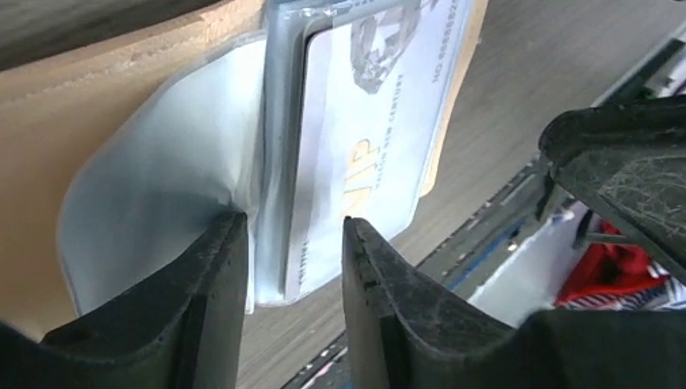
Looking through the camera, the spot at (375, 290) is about 9.3 cm away.
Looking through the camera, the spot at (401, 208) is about 19.8 cm away.
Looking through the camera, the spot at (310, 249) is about 16.5 cm away.
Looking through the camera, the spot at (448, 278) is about 35.7 cm away.
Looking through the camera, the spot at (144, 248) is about 12.1 cm away.
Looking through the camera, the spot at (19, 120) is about 8.5 cm away.
